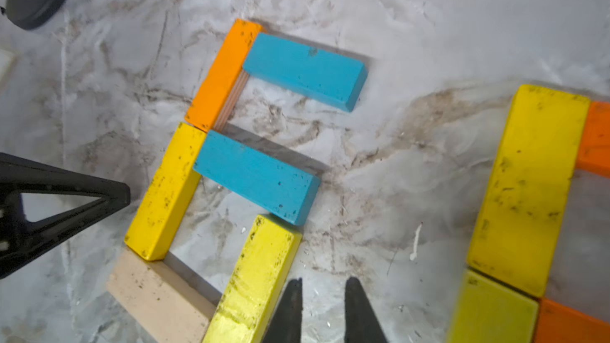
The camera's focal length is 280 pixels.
[request] Let me know the length of the yellow plank at (516, 231). Tell me briefly.
[reply] 8.9 cm, roughly.
[request] How far off is the lime-yellow plank at (488, 336) from whoever took this picture? Tell me briefly.
[reply] 12.0 cm, roughly.
